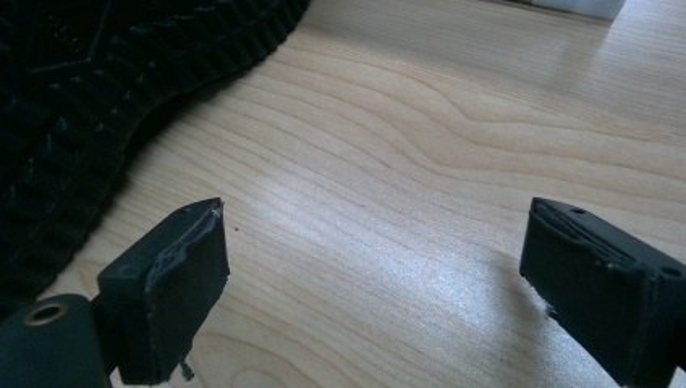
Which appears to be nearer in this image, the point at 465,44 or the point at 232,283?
the point at 232,283

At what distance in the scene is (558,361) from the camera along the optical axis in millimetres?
95

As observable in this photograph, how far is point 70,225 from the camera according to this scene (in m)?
0.12

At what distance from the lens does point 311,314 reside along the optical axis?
0.11 m

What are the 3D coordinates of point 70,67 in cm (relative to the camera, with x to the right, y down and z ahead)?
(-8.8, -4.1, 11.3)

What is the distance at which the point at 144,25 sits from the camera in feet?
0.42

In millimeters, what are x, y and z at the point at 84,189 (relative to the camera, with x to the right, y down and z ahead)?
(-93, -1, 126)

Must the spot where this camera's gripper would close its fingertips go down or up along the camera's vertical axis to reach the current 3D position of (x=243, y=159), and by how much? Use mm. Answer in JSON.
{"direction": "up", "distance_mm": 21}

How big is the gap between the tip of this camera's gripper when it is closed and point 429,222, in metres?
0.02

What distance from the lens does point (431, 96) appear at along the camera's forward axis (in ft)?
0.48

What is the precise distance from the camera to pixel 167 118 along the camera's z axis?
0.16m

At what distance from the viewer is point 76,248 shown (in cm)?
13.5

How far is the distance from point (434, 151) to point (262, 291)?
3.16 inches

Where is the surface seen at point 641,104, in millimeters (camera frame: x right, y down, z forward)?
(113, -34, 131)

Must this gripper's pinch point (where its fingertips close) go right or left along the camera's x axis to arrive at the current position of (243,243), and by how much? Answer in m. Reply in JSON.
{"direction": "left", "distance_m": 0.044}

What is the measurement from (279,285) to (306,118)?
7.2 centimetres

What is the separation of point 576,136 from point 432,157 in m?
0.05

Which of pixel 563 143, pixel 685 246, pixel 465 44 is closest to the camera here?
pixel 685 246

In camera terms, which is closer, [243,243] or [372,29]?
[243,243]

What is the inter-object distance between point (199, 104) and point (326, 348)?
124 mm

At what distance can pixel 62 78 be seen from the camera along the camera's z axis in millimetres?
112

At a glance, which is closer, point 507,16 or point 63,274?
point 63,274

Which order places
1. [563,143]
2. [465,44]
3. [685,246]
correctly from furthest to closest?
[465,44] > [563,143] > [685,246]

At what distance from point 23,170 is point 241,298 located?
7.9 centimetres

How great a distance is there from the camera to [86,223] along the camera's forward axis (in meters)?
0.13

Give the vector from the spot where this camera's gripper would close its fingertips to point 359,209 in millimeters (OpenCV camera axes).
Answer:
(-3, -1, 14)

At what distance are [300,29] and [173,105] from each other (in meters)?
0.07
